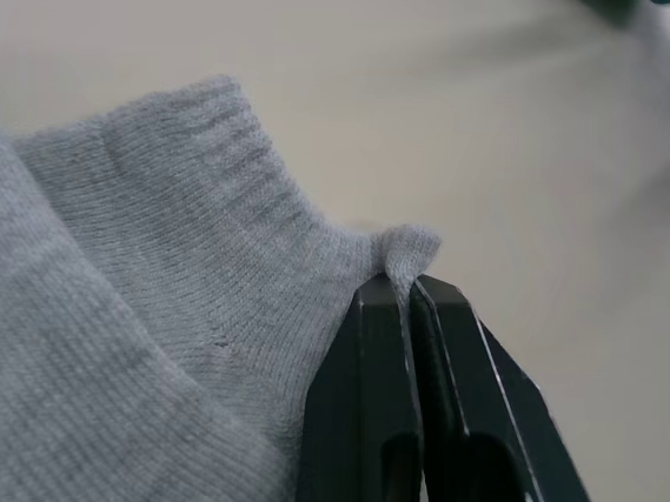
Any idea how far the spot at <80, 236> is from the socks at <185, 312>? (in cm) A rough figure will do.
Straight line: 2 centimeters.

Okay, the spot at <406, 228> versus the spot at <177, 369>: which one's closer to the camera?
That's the spot at <177, 369>.

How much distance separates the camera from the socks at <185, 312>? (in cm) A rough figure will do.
That's 8 centimeters.

